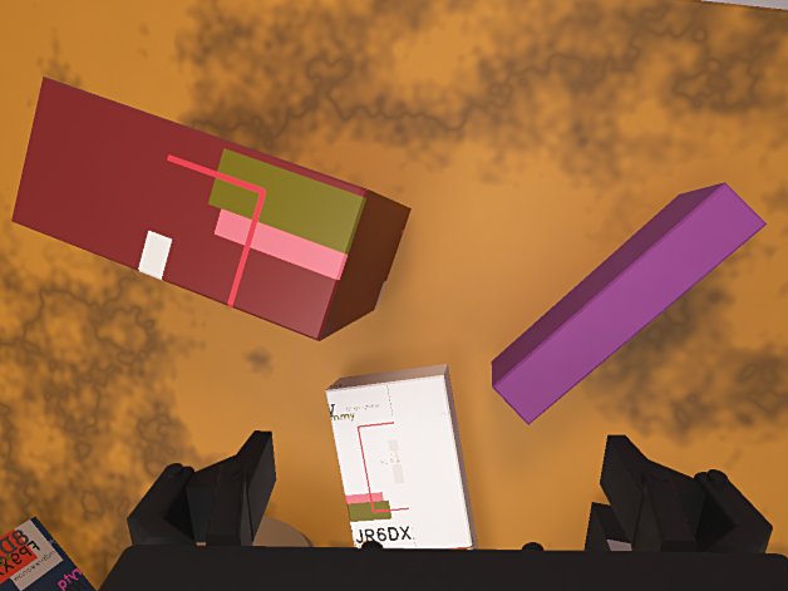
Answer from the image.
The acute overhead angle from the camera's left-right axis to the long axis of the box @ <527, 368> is 44 deg.
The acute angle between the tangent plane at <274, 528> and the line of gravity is 0 deg.
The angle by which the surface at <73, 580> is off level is 90 deg.
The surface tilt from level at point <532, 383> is 0 deg.
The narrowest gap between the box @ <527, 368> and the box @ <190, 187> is 54 mm.
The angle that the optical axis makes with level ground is 78 deg.
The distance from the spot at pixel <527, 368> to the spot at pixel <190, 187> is 122 mm.
